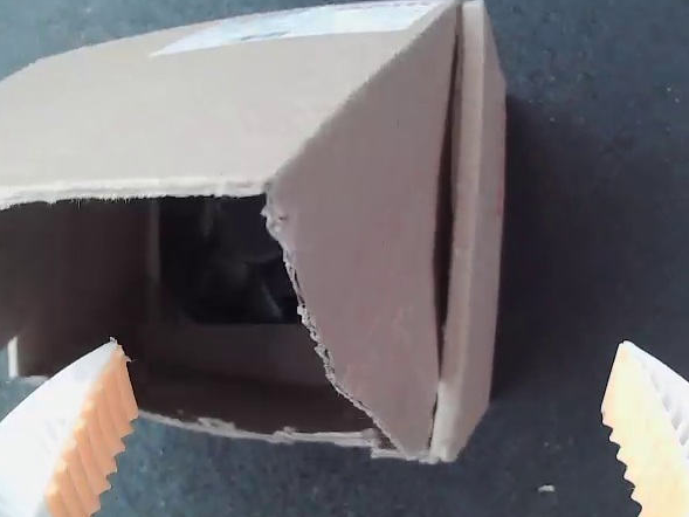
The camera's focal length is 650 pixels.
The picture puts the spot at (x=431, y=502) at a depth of 25.4 cm.
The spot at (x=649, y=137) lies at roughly 23.2 cm from the camera.
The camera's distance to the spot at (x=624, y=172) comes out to 23.6 cm.
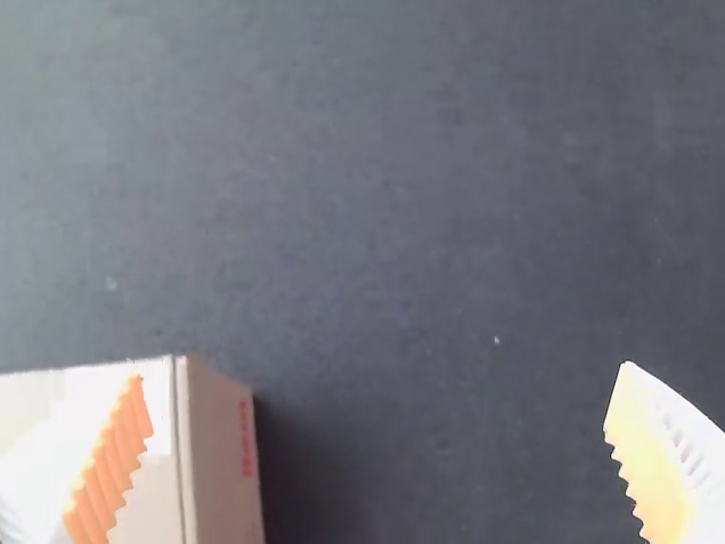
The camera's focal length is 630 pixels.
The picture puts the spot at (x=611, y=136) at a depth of 37.0 cm.
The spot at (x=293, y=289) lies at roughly 38.3 cm from the camera.
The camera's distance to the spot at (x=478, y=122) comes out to 39.4 cm.
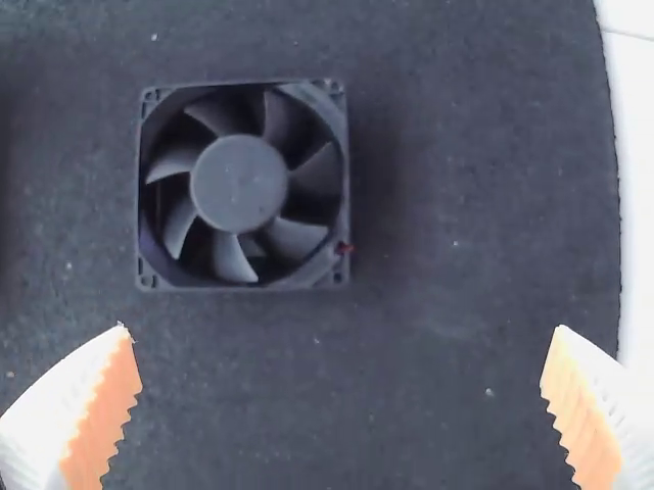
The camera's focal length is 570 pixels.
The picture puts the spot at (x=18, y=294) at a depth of 26.3 cm.
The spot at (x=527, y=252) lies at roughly 27.2 cm from the camera.
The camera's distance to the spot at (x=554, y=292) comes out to 27.4 cm.
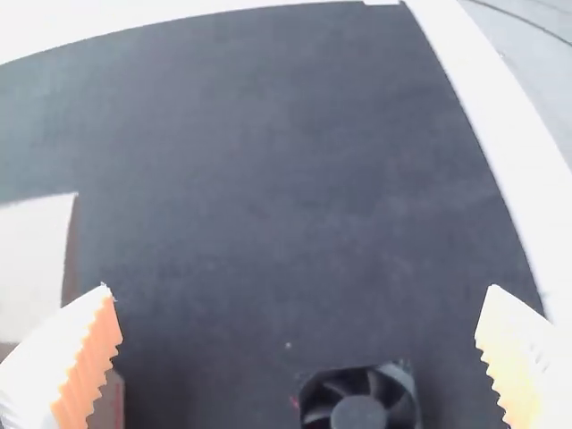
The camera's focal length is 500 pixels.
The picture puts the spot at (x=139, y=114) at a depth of 63.8 cm.
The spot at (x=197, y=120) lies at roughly 61.8 cm from the camera.
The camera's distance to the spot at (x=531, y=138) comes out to 56.9 cm.
